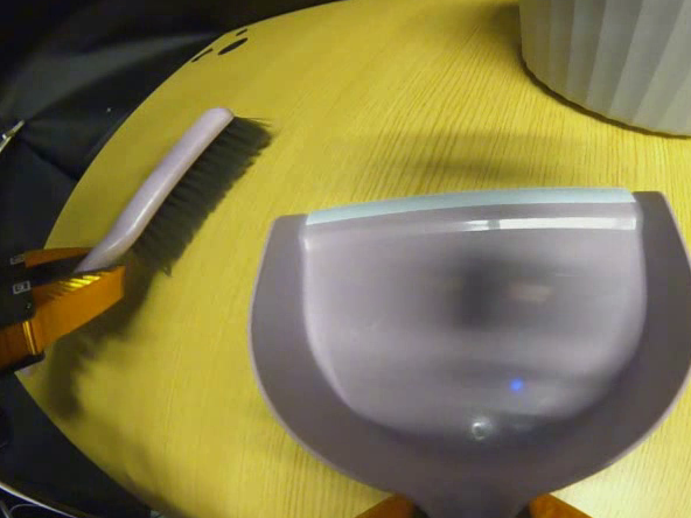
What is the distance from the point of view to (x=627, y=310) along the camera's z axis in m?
0.13

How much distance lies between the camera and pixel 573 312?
0.14m

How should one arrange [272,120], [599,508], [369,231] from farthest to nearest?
[272,120], [369,231], [599,508]

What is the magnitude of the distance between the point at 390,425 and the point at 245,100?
1.131ft

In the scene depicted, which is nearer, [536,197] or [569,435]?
[569,435]

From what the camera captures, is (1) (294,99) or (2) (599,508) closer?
(2) (599,508)

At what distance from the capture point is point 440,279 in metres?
0.17

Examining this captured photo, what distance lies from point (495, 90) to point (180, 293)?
0.838 ft

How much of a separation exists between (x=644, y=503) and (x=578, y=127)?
239 millimetres

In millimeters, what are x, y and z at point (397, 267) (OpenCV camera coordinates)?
(25, 5, 178)

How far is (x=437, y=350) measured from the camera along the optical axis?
15.6 centimetres

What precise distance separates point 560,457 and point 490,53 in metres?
0.31

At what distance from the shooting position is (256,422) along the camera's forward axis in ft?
0.58

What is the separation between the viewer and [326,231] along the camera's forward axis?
0.654 feet

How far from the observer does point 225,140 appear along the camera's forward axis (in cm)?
27.0

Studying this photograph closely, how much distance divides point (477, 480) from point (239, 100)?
1.303 feet

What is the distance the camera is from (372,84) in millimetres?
261

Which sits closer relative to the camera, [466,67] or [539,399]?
[539,399]

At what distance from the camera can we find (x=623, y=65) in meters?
0.13

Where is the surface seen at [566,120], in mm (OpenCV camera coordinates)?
(125, -107, 190)

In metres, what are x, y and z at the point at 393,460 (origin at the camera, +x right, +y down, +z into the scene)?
(0.015, 0.092, 0.130)

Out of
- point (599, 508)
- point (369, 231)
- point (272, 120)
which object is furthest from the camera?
point (272, 120)

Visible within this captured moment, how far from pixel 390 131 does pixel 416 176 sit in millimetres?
49
